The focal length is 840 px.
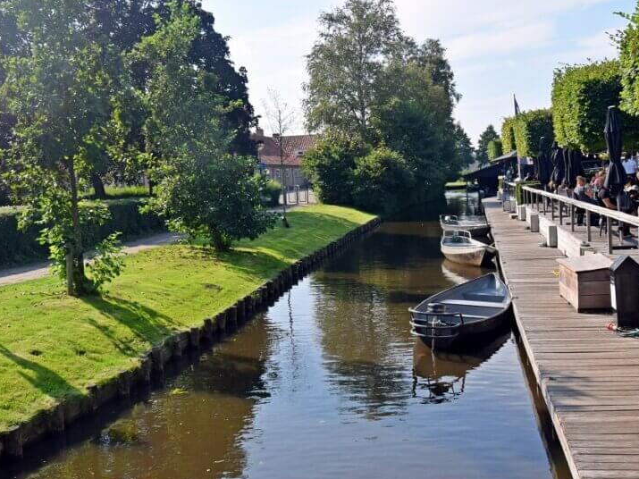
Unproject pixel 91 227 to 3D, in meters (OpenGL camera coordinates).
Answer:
(-5.38, 0.28, -19.96)

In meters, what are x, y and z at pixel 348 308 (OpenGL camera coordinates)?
(0.78, -1.84, -22.35)

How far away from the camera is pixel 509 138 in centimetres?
6847

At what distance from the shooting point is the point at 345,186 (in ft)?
190

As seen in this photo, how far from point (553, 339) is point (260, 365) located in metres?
6.08

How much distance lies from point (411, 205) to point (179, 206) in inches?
1677

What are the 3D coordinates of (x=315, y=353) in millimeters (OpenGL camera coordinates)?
(-92, -2356, -17400)

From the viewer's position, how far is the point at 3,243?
2402 cm

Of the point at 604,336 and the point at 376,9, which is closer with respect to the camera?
the point at 604,336

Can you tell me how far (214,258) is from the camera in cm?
2646

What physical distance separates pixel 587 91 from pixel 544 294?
11.2m

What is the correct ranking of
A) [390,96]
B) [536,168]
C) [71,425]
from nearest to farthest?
[71,425] < [536,168] < [390,96]

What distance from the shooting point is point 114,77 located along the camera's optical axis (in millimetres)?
17563

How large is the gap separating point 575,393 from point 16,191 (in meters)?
12.4

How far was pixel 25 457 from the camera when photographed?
1094 cm

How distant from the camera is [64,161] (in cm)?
1760

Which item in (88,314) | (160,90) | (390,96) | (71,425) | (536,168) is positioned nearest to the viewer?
(71,425)

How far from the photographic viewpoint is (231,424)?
1264 cm

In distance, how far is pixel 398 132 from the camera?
202 ft

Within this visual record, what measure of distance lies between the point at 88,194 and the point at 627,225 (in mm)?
12580

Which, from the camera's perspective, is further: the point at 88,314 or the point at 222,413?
the point at 88,314

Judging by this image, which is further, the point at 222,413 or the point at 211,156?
the point at 211,156

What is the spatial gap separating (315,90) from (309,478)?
2176 inches
